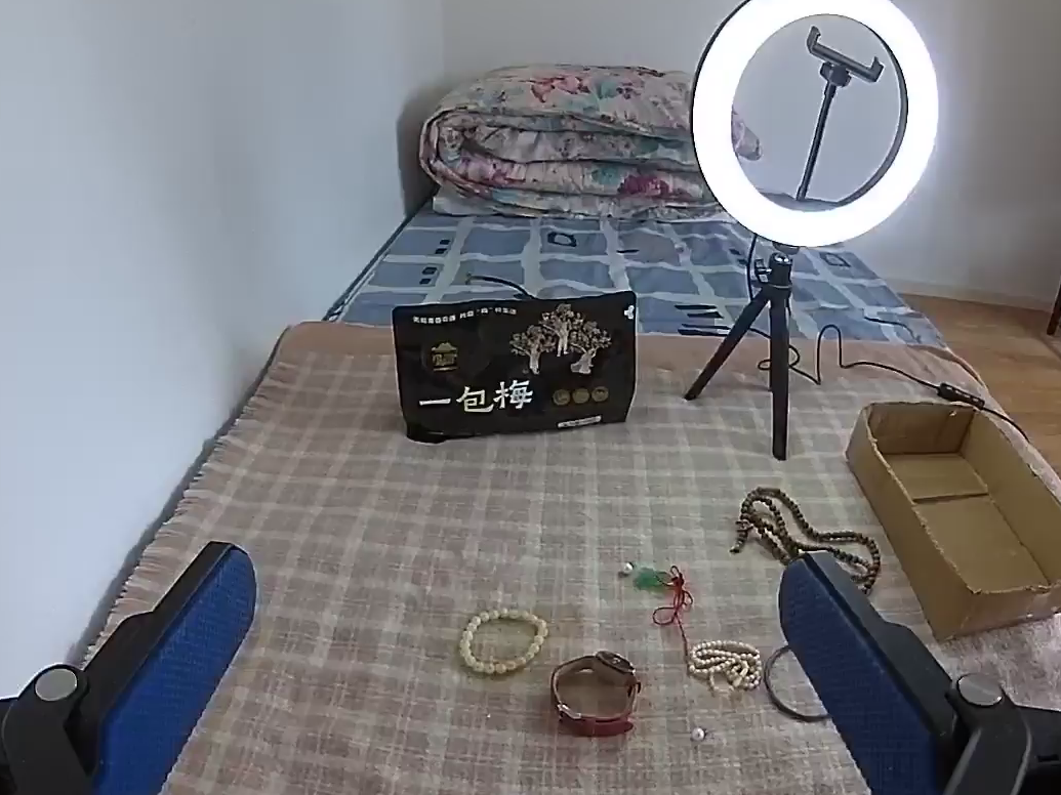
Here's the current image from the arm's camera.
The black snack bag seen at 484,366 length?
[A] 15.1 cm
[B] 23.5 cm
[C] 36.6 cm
B

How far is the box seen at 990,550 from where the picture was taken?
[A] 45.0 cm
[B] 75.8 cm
A

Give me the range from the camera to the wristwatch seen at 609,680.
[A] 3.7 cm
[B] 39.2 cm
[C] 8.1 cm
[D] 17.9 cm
B

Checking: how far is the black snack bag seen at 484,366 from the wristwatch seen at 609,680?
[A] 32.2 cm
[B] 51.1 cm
A

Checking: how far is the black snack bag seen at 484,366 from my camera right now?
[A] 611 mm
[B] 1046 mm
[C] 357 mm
A

